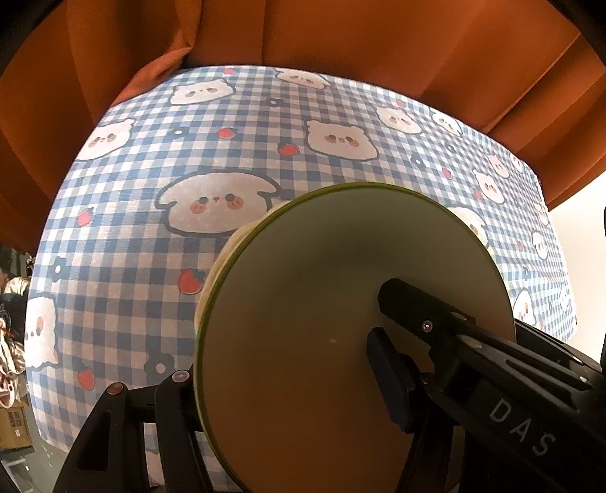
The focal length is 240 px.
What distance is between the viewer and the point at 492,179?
0.403m

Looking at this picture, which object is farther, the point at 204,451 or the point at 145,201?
the point at 145,201

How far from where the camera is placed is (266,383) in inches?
3.39

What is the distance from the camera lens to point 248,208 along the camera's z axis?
227mm

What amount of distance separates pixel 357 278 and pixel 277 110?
0.294 m

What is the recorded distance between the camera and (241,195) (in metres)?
0.231

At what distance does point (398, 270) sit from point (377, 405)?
2.77 inches

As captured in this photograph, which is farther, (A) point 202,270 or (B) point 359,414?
(A) point 202,270

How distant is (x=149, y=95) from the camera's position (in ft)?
0.919

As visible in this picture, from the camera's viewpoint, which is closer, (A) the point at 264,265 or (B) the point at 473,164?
(A) the point at 264,265

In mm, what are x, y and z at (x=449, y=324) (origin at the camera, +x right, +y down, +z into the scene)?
(54, 27, 73)

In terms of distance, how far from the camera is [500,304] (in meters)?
0.083

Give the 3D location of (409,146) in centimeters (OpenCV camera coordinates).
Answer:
(17.2, -16.6, 34.3)

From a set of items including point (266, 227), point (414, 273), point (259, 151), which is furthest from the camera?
point (259, 151)

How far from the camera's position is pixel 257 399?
8.0 cm

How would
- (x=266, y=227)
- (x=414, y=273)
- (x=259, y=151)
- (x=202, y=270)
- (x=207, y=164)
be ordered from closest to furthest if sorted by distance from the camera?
(x=266, y=227) → (x=414, y=273) → (x=202, y=270) → (x=207, y=164) → (x=259, y=151)

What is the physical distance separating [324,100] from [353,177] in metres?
0.173

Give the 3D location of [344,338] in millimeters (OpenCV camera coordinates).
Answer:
(20, 43, 108)

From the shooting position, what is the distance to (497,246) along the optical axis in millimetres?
307

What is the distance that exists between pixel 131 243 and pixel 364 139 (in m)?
0.318

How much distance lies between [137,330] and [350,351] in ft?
0.556

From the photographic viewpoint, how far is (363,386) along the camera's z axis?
102mm

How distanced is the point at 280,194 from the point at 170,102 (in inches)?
9.65
